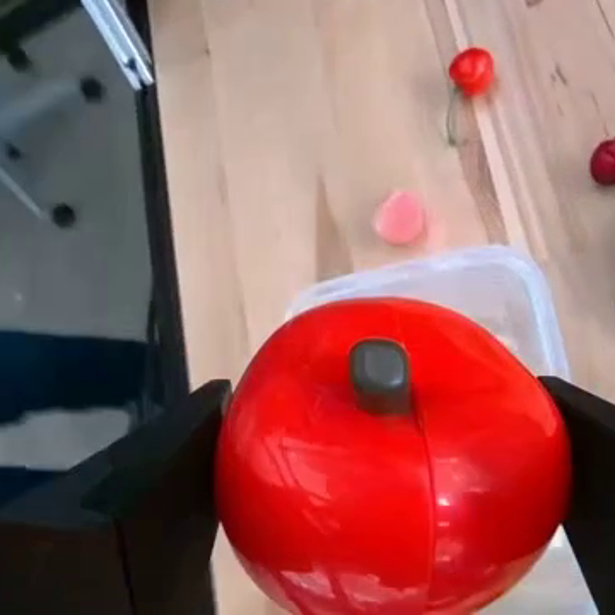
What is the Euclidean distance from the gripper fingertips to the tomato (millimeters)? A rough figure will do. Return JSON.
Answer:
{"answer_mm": 33}
